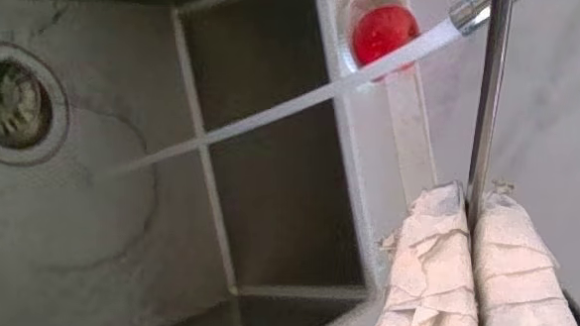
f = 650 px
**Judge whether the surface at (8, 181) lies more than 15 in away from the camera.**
yes

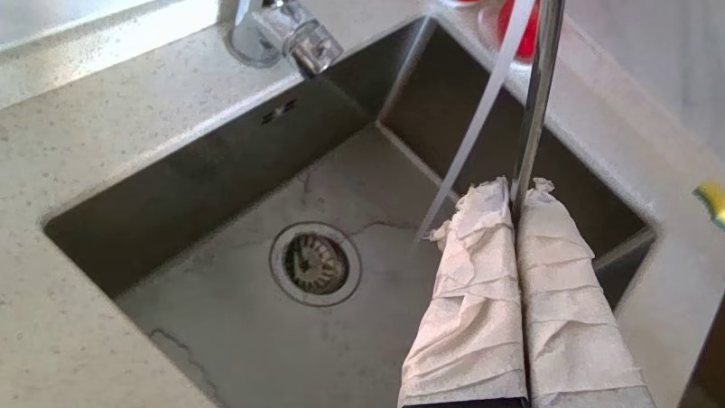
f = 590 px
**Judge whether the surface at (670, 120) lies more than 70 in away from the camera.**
no

